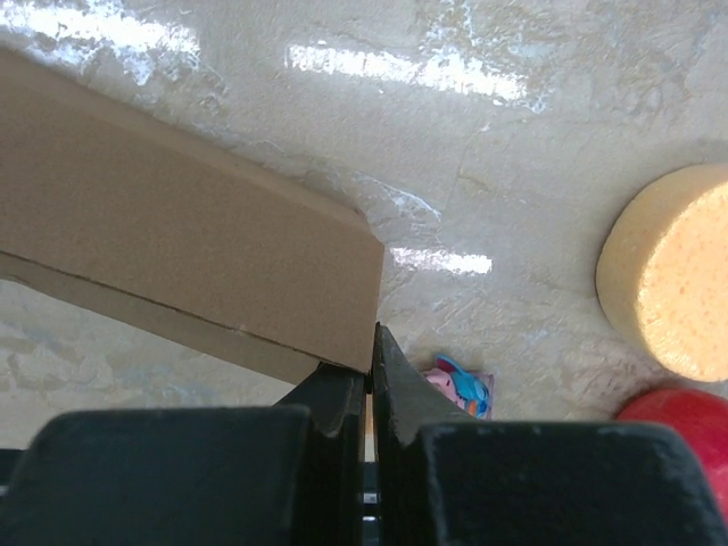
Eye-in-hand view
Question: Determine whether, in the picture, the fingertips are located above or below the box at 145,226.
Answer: Below

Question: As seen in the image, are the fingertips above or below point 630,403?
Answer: Above

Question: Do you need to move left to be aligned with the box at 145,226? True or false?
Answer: True

